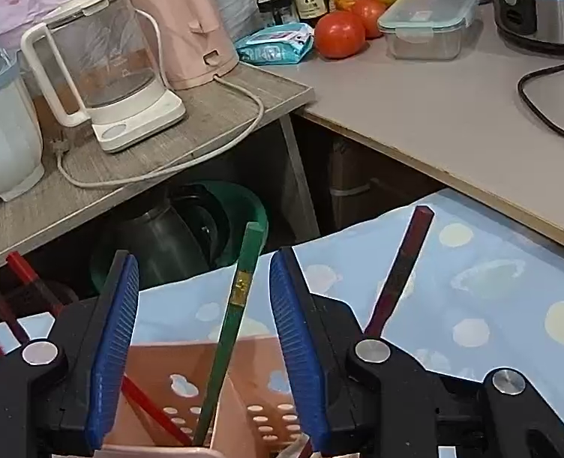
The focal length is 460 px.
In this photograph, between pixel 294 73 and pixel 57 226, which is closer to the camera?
pixel 57 226

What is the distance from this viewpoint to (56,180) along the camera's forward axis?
0.62 metres

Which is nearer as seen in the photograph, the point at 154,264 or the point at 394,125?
the point at 394,125

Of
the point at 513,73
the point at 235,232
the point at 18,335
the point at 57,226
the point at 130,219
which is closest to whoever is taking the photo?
the point at 18,335

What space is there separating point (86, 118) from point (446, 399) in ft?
2.30

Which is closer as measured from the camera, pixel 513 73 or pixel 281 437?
pixel 281 437

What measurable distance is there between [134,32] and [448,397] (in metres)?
0.69

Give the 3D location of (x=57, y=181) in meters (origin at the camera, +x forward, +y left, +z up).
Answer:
(0.615, 0.323, 0.062)

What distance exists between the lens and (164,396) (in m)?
0.27

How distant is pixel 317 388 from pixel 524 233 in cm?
41.2

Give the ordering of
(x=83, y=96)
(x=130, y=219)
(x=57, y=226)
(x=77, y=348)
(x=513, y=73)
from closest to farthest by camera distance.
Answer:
(x=77, y=348)
(x=57, y=226)
(x=513, y=73)
(x=83, y=96)
(x=130, y=219)

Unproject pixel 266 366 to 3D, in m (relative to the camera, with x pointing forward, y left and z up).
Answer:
(0.244, 0.006, -0.074)

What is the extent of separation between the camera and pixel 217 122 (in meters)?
0.63

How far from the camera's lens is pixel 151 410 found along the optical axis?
256 mm

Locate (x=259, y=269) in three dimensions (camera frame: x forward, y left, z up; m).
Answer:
(0.487, 0.022, -0.042)

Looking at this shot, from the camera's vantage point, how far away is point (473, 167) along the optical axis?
0.46m

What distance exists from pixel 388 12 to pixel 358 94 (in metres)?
0.18

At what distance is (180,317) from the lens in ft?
1.49

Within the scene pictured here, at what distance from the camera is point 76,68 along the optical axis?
62.4cm

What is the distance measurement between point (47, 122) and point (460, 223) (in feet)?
2.03

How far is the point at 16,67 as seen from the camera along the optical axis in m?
0.55

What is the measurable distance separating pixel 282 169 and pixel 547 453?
0.74 m

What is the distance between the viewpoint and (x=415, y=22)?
635 mm
